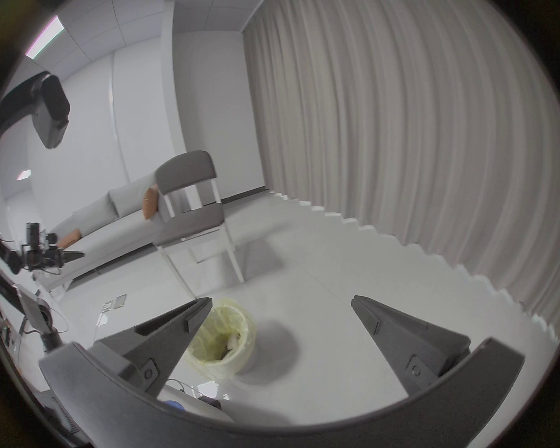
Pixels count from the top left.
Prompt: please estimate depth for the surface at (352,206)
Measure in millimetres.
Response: Roughly 1275 mm from the viewpoint.

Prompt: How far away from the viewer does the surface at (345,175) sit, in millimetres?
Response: 1154 mm, roughly.

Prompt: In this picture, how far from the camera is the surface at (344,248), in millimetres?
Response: About 1015 mm from the camera.

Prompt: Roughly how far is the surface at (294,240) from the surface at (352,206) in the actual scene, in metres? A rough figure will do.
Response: It comes to 0.61 m.

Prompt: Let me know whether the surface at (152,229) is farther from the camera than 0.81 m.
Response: Yes.

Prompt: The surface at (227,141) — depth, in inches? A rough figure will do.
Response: It's about 81 in away.

